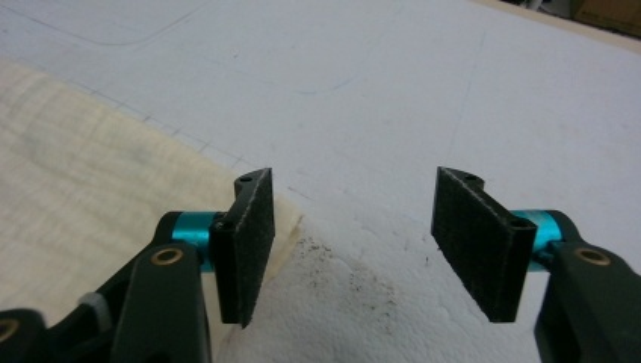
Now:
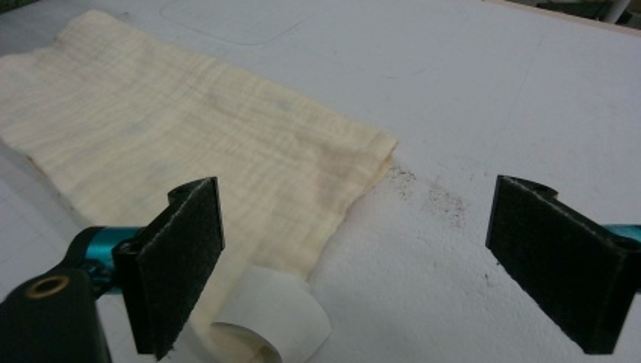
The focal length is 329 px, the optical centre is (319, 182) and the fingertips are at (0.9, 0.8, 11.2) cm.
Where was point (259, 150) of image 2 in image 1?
[95, 237]
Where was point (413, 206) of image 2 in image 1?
[328, 304]
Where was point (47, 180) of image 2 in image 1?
out of view
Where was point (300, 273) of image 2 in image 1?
out of view
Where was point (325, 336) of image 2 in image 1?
out of view
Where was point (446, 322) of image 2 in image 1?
out of view
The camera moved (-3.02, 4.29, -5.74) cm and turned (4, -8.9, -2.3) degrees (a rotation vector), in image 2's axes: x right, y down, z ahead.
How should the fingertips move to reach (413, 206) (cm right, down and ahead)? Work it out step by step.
Same point in image 1: (328, 304)
Lens distortion: small
Without the rotation = (328, 304) rotated by (-4, 8.9, 2.3) degrees = (375, 334)
Parallax in y = 334 - 206 = 128 px
Pixels from centre = 334 - 182 = 152 px
Depth = (focal length · move down - pixels from centre · move ahead) / parallax = (329 · 4.29 - 152 · (-5.74)) / 128 = (1411.41 - (-872.48)) / 128 = 2283.89 / 128 = 17.8 cm
Right of the camera = (x - centre x) · depth / focal length = (413 - 319) · 17.8 / 329 = 5.1 cm
Down from the camera = (y - centre y) · depth / focal length = (206 - 182) · 17.8 / 329 = 1.3 cm
Offset = (right, down, depth) - fingertips = (5.1, 1.3, 17.8) - (0.9, 0.8, 11.2) = (4.2, 0.5, 6.6) cm
Between the fingers? no
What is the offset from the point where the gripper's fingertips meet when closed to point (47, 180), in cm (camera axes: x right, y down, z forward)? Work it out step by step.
Same point in image 1: out of view, so can't triangulate
Estimated depth ≈ 18.9 cm
Right of the camera ≈ -15.8 cm
Down from the camera ≈ -0.1 cm
Offset = (right, down, depth) - fingertips = (-15.8, -0.1, 18.9) - (0.9, 0.8, 11.2) = (-16.7, -0.9, 7.7) cm
Between the fingers? no
